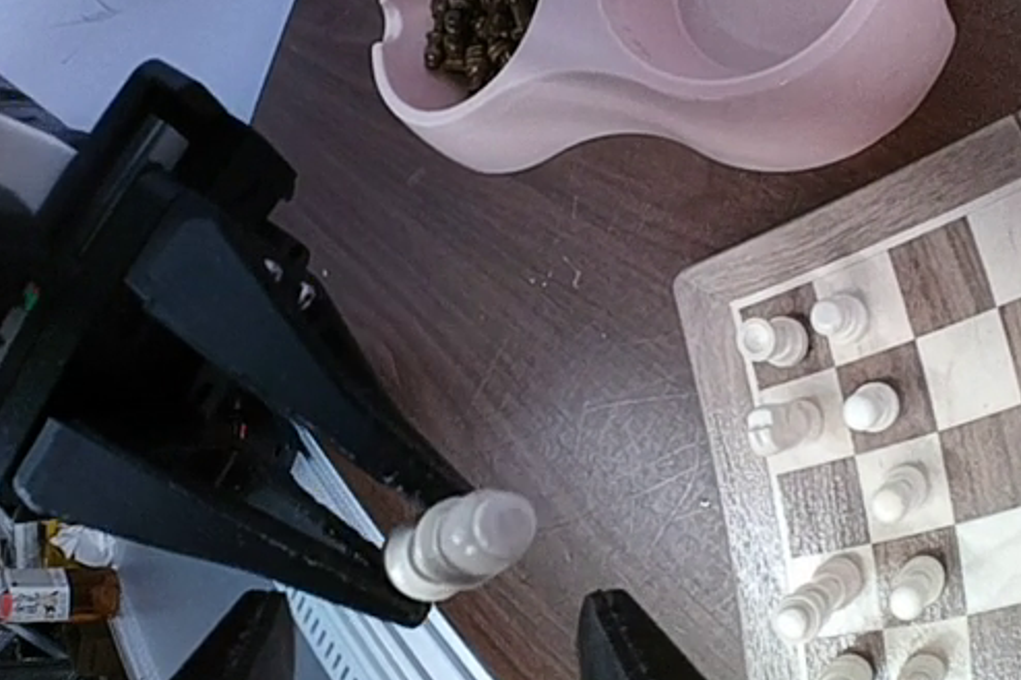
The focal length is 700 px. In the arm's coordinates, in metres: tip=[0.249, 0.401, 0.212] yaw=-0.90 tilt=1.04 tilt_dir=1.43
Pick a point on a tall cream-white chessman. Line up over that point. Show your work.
Tall cream-white chessman: at (470, 538)
Where the gripper would land: (828, 498)
Error right in the picture: about 0.009 m (measured parallel to the ground, though from here the point appears left of the landing spot)
Error up in the picture: about 0.015 m (measured parallel to the ground, though from here the point appears below the landing spot)
Picture right, in the arm's axes = (cos(yaw), sin(yaw)) = (cos(-0.90), sin(-0.90)) = (0.622, -0.783)
Picture up, in the arm's axes = (-sin(yaw), cos(yaw)) = (0.783, 0.622)
Move = error right * picture right + error up * picture up = 0.009 * (0.622, -0.783) + 0.015 * (0.783, 0.622) = (0.017, 0.002) m
Goal = tip + move = (0.249, 0.401) + (0.017, 0.002) = (0.266, 0.403) m
Length of the move = sqrt(0.017^2 + 0.002^2) = 0.017 m
Lined up already (within 0.02 m)? 0.017 < 0.02, so yes
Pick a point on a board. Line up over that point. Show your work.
Board: at (953, 249)
Where the gripper would land: (828, 498)
Error right in the picture: about 0.053 m
Error up in the picture: about 0.073 m
Picture right, in the arm's axes = (cos(yaw), sin(yaw)) = (cos(-0.90), sin(-0.90)) = (0.622, -0.783)
Picture up, in the arm's axes = (-sin(yaw), cos(yaw)) = (0.783, 0.622)
Move = error right * picture right + error up * picture up = 0.053 * (0.622, -0.783) + 0.073 * (0.783, 0.622) = (0.090, 0.004) m
Goal = tip + move = (0.249, 0.401) + (0.090, 0.004) = (0.339, 0.405) m
Length of the move = sqrt(0.090^2 + 0.004^2) = 0.090 m
Lined up already (within 0.02 m)? 0.090 >= 0.02, so no
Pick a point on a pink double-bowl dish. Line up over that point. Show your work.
Pink double-bowl dish: at (740, 7)
Where the gripper would land: (828, 498)
Error right in the picture: about -0.010 m
Error up in the picture: about 0.195 m
Picture right, in the arm's axes = (cos(yaw), sin(yaw)) = (cos(-0.90), sin(-0.90)) = (0.622, -0.783)
Picture up, in the arm's axes = (-sin(yaw), cos(yaw)) = (0.783, 0.622)
Move = error right * picture right + error up * picture up = -0.010 * (0.622, -0.783) + 0.195 * (0.783, 0.622) = (0.146, 0.129) m
Goal = tip + move = (0.249, 0.401) + (0.146, 0.129) = (0.395, 0.530) m
Length of the move = sqrt(0.146^2 + 0.129^2) = 0.195 m
Lined up already (within 0.02 m)? 0.195 >= 0.02, so no
